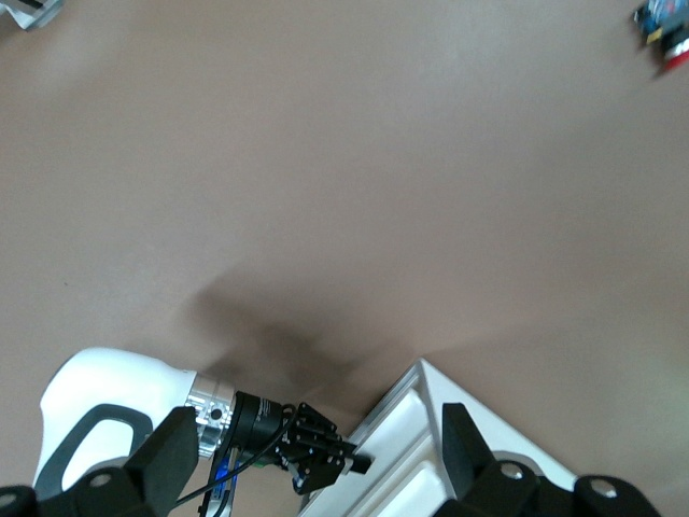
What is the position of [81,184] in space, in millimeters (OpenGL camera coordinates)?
(-354, 101, -550)

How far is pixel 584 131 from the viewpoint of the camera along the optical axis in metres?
0.50

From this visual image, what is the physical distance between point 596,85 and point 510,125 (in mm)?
106

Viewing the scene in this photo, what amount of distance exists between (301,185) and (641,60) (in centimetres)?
42.2

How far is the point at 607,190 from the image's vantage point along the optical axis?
508 mm

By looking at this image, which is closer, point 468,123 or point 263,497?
point 468,123

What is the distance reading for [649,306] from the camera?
0.54 meters

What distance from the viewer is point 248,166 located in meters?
0.53

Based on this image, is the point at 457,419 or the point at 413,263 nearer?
the point at 457,419

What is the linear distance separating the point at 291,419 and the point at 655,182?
0.51 meters

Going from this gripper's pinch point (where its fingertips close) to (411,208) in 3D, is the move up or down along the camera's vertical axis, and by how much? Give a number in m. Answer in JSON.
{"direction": "up", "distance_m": 0.125}

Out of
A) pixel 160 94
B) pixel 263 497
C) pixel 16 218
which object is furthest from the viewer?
pixel 263 497

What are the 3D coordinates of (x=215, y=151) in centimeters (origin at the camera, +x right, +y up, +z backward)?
(-16.7, 13.9, -52.9)

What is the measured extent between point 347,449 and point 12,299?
522 millimetres

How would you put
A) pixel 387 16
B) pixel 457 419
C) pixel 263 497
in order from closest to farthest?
pixel 457 419, pixel 387 16, pixel 263 497

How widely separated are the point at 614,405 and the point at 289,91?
603 mm

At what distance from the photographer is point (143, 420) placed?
0.38 metres

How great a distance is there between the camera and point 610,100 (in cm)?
48.6

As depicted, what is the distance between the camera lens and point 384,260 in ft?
1.79

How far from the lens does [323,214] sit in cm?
53.7

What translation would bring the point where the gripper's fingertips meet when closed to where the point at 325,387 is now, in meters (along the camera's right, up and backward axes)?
(-0.019, -0.120, -0.426)

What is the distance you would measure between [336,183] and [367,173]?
41 millimetres

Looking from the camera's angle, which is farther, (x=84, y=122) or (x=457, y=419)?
(x=84, y=122)

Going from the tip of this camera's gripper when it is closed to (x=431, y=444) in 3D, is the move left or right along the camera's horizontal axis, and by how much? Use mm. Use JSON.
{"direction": "right", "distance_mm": 93}

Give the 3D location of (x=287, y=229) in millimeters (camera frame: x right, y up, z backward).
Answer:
(-77, 39, -544)

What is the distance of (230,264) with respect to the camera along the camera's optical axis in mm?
560

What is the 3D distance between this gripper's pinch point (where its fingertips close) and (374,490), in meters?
0.35
